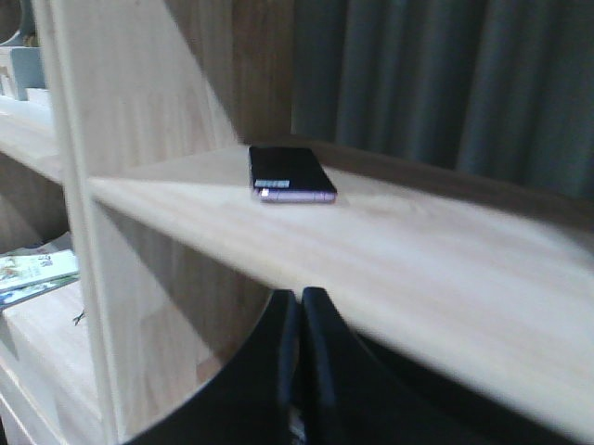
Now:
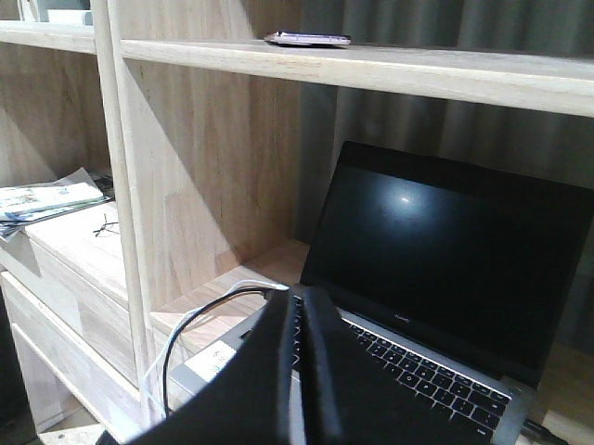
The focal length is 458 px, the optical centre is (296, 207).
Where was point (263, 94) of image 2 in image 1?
hidden
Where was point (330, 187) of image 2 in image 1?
hidden
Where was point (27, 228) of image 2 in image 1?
[6, 312]
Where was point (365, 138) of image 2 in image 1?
hidden
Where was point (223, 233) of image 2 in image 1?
[205, 340]
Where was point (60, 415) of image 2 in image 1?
out of view
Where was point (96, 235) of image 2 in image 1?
[75, 323]
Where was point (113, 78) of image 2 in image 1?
[82, 212]
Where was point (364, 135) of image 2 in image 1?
hidden
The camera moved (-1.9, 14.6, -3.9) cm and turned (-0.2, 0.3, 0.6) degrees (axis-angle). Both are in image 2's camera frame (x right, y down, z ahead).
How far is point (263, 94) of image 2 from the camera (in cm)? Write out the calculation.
Same point in image 1: hidden, so can't triangulate
Estimated depth ≈ 66.3 cm
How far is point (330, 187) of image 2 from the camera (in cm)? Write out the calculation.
Same point in image 1: hidden, so can't triangulate
Estimated depth ≈ 64.2 cm
